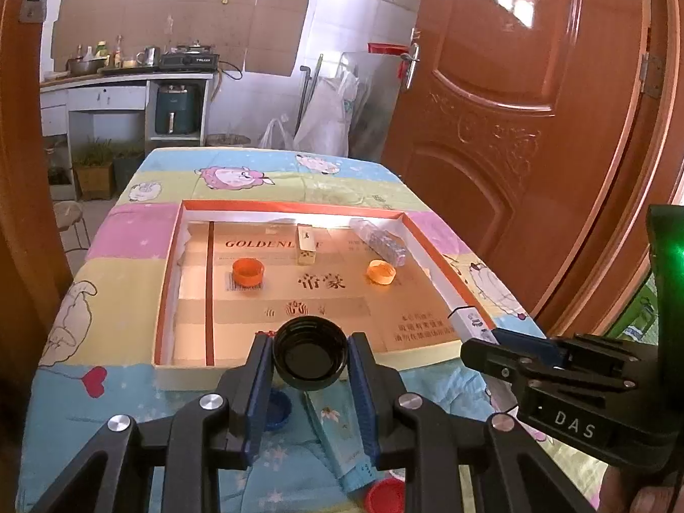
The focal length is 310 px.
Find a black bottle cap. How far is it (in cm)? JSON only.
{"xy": [310, 350], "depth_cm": 12.3}
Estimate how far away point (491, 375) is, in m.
0.147
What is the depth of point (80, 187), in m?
1.451
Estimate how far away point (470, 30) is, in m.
0.626
